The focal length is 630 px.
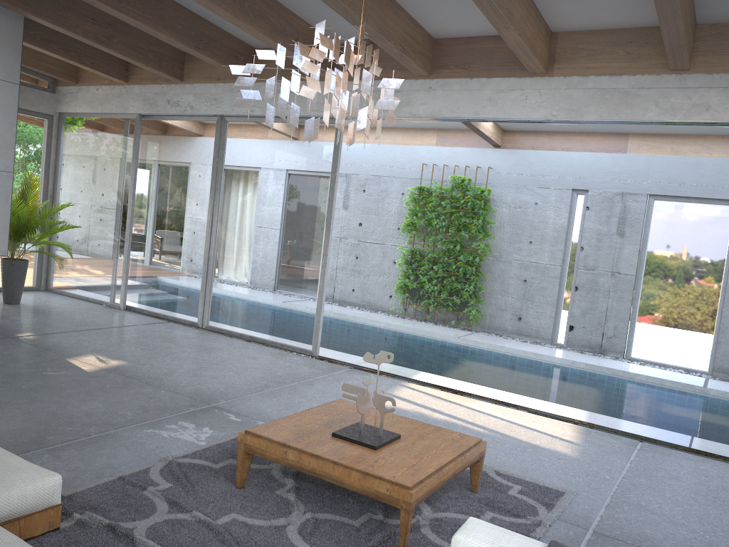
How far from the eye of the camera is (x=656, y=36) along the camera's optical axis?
17.4 ft

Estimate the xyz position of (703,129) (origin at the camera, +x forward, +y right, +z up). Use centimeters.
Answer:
(872, 468, 199)

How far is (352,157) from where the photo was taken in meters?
11.9

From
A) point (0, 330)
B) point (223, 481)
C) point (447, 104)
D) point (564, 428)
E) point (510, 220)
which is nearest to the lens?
point (223, 481)

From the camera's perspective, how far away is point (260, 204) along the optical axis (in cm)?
772

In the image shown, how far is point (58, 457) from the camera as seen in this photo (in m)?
3.77

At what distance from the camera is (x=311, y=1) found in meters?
5.91

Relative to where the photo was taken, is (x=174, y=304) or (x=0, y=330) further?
(x=174, y=304)

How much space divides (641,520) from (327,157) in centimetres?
488

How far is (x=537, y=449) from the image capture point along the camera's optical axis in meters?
4.93

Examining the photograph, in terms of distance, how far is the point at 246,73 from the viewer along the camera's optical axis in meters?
2.90

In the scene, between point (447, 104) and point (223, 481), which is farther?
point (447, 104)

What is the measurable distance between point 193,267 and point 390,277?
4.19m

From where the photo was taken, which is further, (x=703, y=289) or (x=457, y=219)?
(x=457, y=219)

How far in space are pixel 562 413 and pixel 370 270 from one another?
608cm

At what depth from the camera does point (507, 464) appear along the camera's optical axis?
14.8 ft

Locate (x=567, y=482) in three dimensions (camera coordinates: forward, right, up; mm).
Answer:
(4299, 1379, -1423)

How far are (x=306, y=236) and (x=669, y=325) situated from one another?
5587 mm

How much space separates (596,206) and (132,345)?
22.7 ft

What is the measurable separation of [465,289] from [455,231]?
3.40 feet

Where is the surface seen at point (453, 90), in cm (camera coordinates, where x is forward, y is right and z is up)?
(626, 89, 182)

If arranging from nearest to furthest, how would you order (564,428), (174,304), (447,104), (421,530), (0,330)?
(421,530), (564,428), (447,104), (0,330), (174,304)

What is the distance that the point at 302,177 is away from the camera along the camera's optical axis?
24.3ft
